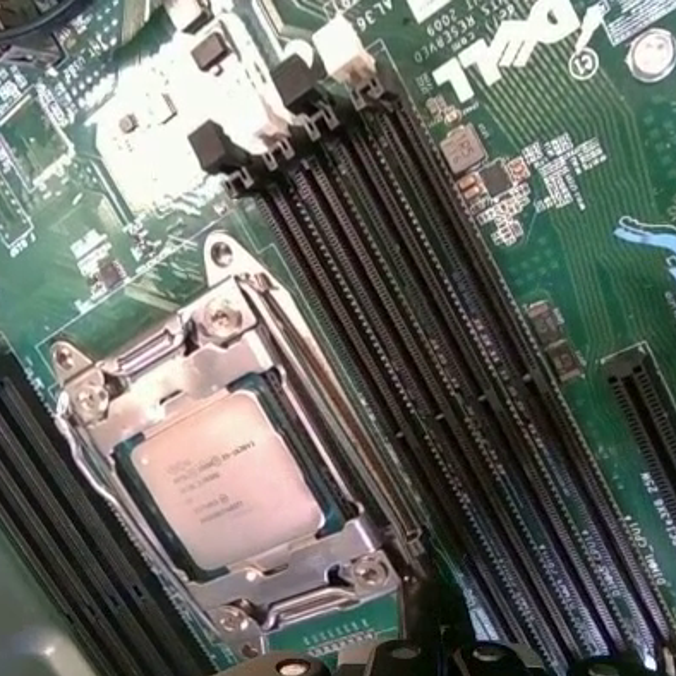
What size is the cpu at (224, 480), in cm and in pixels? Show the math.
Real size ≈ 4.1 cm
Endpoints: (183, 412), (267, 552)
Size in pixels = √((267 - 183)² + (552 - 412)²) = 163 px
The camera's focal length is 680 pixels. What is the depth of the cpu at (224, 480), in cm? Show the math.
Distance = focal length · real size / size in pixels = 680 · 4.1 / 163 = 17.1 cm
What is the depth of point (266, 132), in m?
0.124
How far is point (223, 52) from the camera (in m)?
0.137
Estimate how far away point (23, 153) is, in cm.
16.1
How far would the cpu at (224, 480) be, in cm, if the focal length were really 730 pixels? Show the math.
Distance = focal length · real size / size in pixels = 730 · 4.1 / 163 = 18.4 cm
